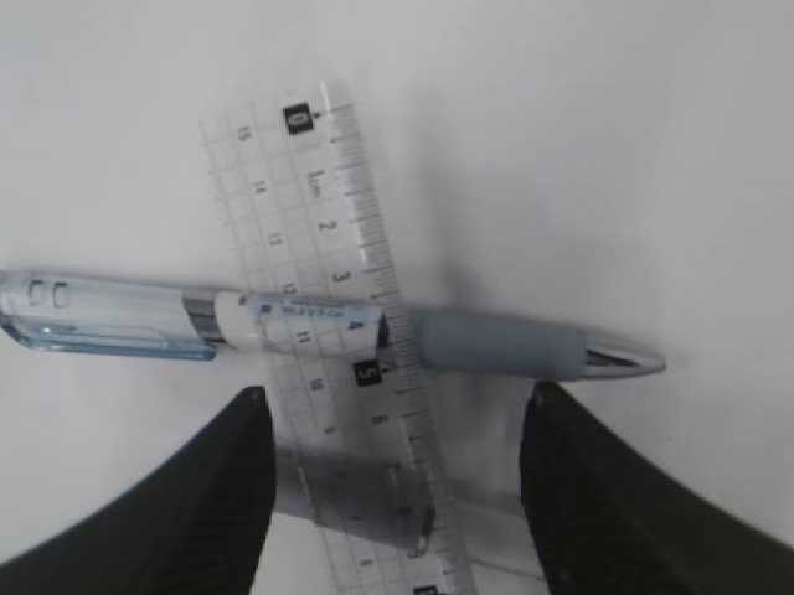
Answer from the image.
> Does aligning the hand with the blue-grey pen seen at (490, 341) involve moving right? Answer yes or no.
Yes
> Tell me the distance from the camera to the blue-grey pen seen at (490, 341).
Around 11.8 centimetres
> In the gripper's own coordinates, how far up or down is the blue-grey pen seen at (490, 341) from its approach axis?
1.3 centimetres up
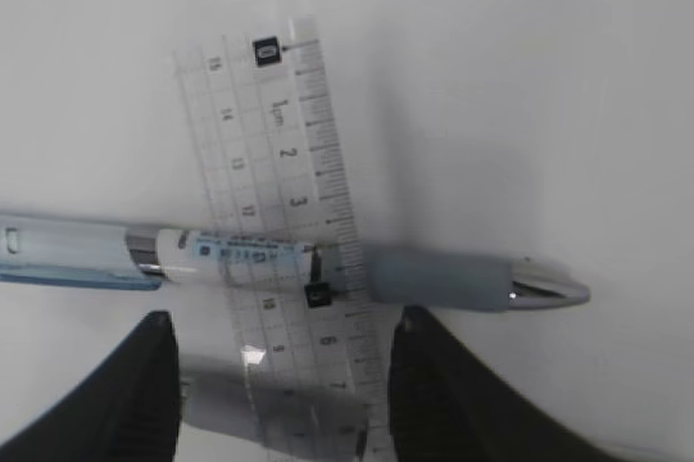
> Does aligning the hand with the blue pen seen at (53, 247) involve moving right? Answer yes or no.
No
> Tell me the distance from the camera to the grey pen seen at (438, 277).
Around 12.7 centimetres
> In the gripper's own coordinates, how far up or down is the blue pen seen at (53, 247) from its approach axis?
0.7 centimetres up
